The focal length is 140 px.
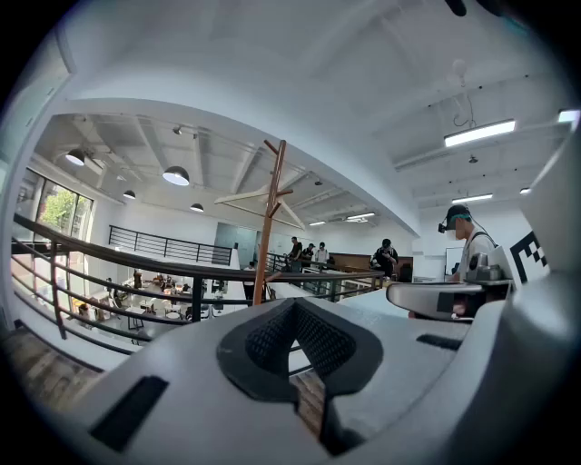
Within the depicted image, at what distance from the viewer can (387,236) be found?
16.686 feet

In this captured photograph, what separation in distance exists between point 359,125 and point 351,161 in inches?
43.29

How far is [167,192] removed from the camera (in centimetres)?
406.0

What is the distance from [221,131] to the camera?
1031 mm

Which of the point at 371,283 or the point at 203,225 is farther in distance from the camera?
the point at 203,225

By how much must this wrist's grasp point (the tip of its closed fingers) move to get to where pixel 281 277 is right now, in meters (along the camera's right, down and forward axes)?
(-0.093, 0.331, 1.014)

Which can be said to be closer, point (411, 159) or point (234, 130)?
point (234, 130)

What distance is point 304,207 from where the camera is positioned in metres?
5.93

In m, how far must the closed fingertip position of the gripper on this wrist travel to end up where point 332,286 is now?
1.51

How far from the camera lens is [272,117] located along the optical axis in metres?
1.13

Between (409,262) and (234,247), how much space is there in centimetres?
740.7

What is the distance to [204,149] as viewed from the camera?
120.75 inches

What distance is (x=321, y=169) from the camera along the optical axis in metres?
1.54

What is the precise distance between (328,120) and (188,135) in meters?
3.19

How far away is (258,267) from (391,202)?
3.02 m

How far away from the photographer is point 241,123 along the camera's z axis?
0.97 m

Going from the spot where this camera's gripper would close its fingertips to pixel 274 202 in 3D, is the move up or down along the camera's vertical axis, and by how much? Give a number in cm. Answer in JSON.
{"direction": "up", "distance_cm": 18.9}

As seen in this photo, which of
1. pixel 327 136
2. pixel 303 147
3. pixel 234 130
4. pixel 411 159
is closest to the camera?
pixel 234 130

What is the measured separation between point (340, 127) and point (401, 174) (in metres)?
2.55

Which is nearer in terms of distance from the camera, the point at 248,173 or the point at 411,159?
the point at 411,159

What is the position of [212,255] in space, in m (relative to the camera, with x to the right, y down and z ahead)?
(-3.352, 1.004, 5.315)

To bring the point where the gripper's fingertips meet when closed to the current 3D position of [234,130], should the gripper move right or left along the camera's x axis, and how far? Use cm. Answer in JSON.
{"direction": "left", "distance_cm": 53.2}

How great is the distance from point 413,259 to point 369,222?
2.36 m

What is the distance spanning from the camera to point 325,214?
6.15m

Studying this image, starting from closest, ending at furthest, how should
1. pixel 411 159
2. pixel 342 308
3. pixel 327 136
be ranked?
pixel 342 308
pixel 327 136
pixel 411 159

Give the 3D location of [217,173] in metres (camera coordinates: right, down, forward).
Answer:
(-2.596, -2.029, 4.237)

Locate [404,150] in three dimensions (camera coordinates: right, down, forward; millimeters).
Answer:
(2571, -1874, 2340)
